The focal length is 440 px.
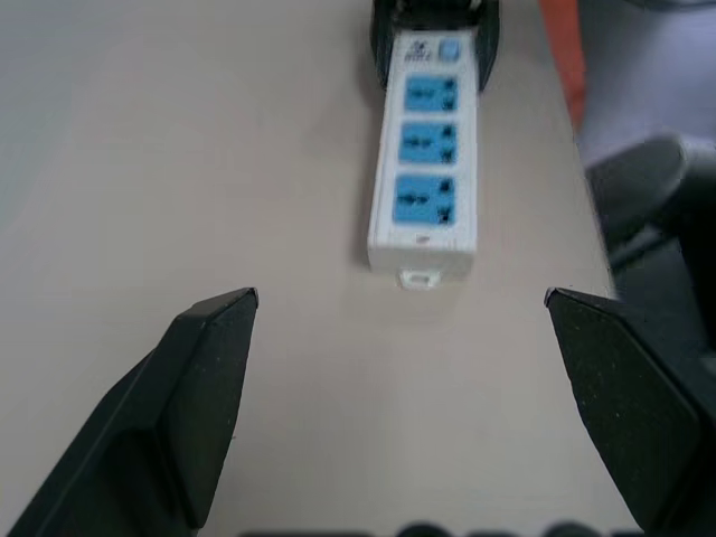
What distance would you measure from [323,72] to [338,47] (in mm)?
30

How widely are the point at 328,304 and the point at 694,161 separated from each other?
0.355 metres

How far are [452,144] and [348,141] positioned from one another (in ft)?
0.253

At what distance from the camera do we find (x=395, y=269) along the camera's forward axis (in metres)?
0.246

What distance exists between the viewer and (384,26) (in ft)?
0.973

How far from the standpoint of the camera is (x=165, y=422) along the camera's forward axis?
0.198 feet

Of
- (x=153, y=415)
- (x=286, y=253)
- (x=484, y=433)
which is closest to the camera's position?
(x=153, y=415)

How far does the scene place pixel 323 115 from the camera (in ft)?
1.009

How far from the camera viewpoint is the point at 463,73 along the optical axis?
274 mm

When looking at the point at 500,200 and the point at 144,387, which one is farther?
the point at 500,200

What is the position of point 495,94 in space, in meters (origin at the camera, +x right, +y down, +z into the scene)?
(0.095, -0.123, 0.307)

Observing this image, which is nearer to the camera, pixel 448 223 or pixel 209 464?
pixel 209 464

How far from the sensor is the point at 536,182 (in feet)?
0.890

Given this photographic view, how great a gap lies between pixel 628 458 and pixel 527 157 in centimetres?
24.0

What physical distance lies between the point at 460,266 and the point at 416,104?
0.105 m

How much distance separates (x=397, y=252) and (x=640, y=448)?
0.167 meters

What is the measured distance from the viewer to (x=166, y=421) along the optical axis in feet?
0.199

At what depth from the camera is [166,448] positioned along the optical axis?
0.199ft

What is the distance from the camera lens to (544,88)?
0.308m

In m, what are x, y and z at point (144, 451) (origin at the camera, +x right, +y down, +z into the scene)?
(-0.029, 0.025, 0.060)

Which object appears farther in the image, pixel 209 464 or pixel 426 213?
pixel 426 213

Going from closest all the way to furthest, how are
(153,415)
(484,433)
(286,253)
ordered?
1. (153,415)
2. (484,433)
3. (286,253)

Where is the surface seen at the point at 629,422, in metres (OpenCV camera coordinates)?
(0.045, 0.025, 0.073)
